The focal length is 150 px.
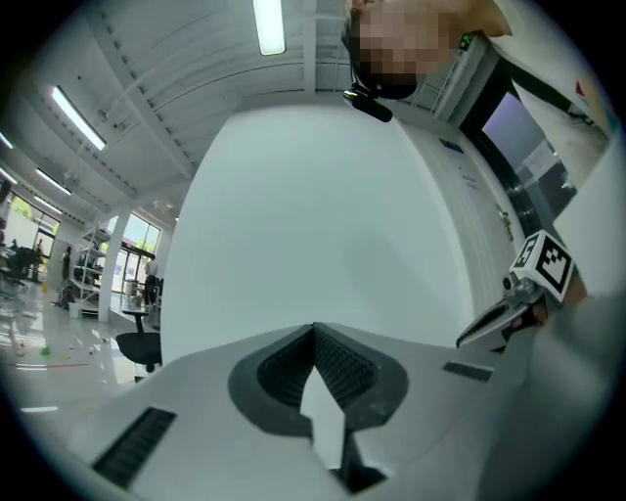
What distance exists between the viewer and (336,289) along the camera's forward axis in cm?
50.4

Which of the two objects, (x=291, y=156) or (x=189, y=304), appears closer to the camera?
(x=189, y=304)

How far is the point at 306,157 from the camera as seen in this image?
2.404ft

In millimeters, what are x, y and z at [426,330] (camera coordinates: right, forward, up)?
(433, 437, -308)

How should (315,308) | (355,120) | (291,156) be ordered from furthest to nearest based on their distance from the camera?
(355,120)
(291,156)
(315,308)

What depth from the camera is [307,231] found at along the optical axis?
581 mm

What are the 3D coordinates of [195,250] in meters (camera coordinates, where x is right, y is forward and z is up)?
(-0.536, 0.566, -0.007)

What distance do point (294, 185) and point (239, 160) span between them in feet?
1.392

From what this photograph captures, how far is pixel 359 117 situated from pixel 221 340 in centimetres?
161.4

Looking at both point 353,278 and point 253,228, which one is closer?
point 353,278

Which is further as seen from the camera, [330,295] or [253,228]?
[253,228]

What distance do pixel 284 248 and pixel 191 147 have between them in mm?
2619

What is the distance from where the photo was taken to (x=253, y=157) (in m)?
0.750

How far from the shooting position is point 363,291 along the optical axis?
49.8 centimetres

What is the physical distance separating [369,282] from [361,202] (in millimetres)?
352

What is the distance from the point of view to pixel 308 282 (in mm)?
514

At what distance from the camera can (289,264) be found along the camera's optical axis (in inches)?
21.18

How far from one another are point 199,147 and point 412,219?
2.846 metres

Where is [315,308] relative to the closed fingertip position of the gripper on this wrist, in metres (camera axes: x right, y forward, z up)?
(0.000, 0.374, -0.150)

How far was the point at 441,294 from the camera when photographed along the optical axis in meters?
0.478

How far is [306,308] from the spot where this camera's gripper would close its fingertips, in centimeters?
40.5

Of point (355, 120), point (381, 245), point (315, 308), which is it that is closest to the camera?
point (315, 308)

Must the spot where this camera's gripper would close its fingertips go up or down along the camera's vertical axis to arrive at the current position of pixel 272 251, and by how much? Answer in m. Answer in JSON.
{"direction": "up", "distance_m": 0.043}

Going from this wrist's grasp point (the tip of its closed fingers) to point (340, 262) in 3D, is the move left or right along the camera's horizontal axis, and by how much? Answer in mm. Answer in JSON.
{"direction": "right", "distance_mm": 94}

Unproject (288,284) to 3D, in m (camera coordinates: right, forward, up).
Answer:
(-0.089, 0.513, -0.125)

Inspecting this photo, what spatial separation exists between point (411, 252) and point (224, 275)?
760 millimetres

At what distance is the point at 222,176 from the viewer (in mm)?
708
